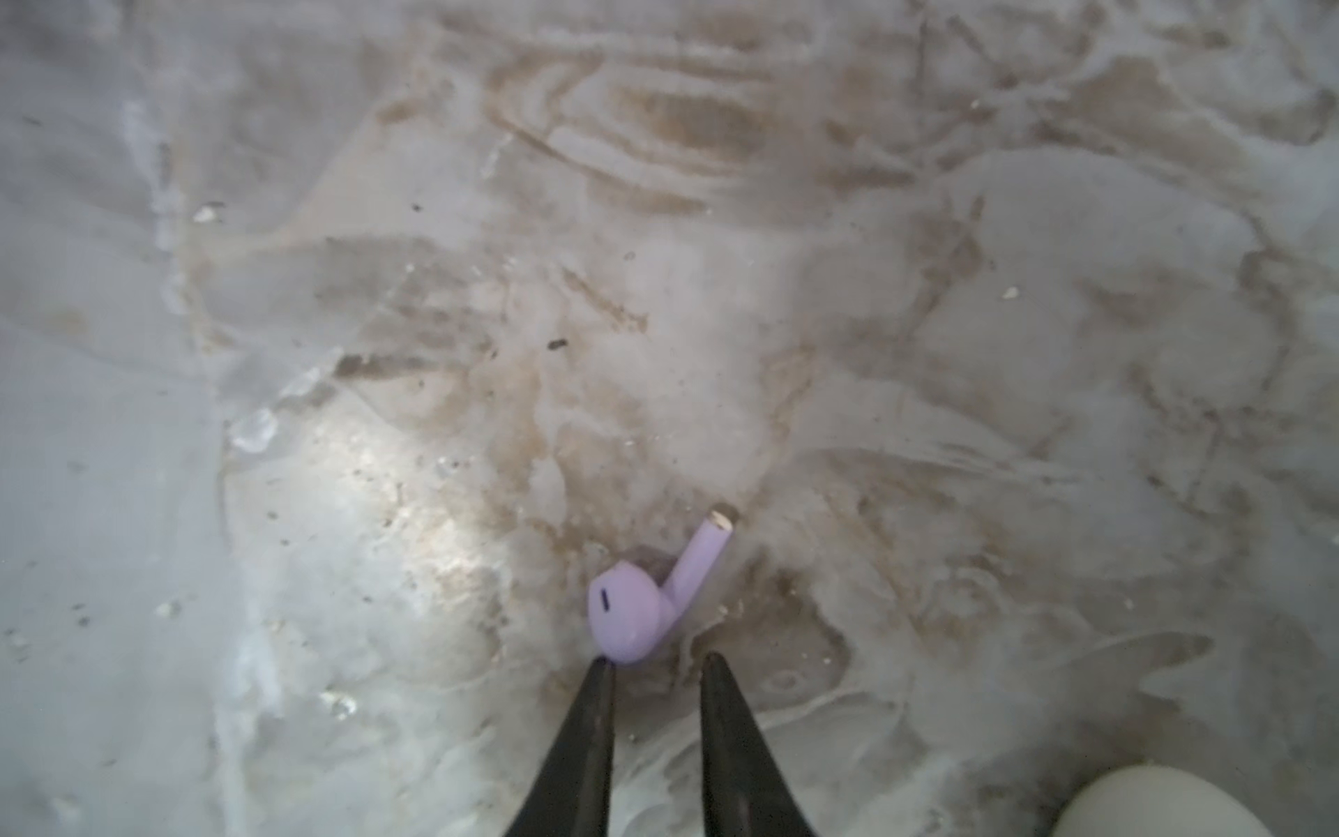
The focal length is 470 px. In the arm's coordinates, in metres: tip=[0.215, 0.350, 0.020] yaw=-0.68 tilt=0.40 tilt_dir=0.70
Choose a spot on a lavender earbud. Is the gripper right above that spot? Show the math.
Lavender earbud: pixel (634, 612)
Going straight down, the gripper lands at: (652, 668)
Offset right in the image ≈ -0.003 m
Offset up in the image ≈ 0.015 m
Image right, in the arm's axes = (cos(yaw), sin(yaw)) = (cos(-0.68), sin(-0.68)) = (0.778, -0.629)
Image up, in the arm's axes = (-sin(yaw), cos(yaw)) = (0.629, 0.778)
Move = offset right × image right + offset up × image up = -0.003 × (0.778, -0.629) + 0.015 × (0.629, 0.778) = (0.007, 0.014) m
Target = tip + move = (0.215, 0.350) + (0.007, 0.014) = (0.222, 0.364) m
Length of the move = √(0.007² + 0.014²) = 0.016 m
Lined up (within 0.02 m)? 0.016 < 0.02, so yes
